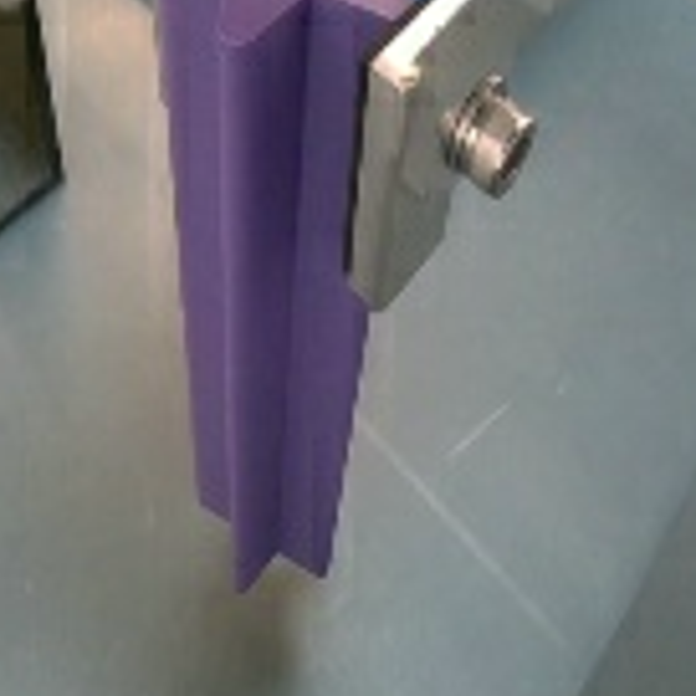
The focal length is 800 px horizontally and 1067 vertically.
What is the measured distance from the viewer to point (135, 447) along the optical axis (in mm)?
285

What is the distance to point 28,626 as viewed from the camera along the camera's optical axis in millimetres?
252

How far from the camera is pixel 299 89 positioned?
0.124m

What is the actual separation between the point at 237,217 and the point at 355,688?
0.163 meters

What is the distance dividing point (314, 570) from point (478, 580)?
76mm

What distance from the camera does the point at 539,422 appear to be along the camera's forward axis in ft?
1.030

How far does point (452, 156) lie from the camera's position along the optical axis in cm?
11.3

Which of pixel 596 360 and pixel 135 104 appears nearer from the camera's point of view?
pixel 596 360

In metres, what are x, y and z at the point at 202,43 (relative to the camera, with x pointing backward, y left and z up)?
(-0.127, 0.024, 0.037)

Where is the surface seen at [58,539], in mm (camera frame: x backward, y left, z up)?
(-266, 99, -50)

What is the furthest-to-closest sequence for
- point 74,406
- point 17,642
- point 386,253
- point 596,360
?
point 596,360, point 74,406, point 17,642, point 386,253

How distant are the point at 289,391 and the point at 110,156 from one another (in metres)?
0.203

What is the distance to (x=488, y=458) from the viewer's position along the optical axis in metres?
0.304

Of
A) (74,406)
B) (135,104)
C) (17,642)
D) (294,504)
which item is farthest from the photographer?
(135,104)

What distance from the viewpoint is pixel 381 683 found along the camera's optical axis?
0.262m

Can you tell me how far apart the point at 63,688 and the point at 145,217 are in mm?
150

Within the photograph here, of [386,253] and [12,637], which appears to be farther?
[12,637]

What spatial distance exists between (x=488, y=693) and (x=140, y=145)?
0.726ft

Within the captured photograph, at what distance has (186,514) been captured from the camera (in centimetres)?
27.7

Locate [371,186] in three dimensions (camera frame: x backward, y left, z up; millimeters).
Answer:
(-115, -3, 17)

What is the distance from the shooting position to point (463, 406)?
12.30 inches

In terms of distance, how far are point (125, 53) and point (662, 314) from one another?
0.258 metres

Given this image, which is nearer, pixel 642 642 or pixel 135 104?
pixel 642 642
